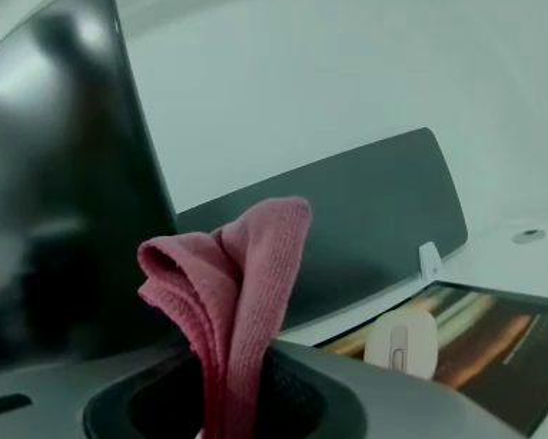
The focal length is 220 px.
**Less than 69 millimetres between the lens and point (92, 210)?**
no

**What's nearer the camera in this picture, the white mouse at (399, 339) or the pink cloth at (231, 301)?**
the pink cloth

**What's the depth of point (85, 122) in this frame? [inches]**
3.8 inches

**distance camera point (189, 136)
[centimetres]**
40.6 centimetres

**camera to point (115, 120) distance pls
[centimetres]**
10.0 centimetres

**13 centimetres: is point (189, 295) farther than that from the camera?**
no

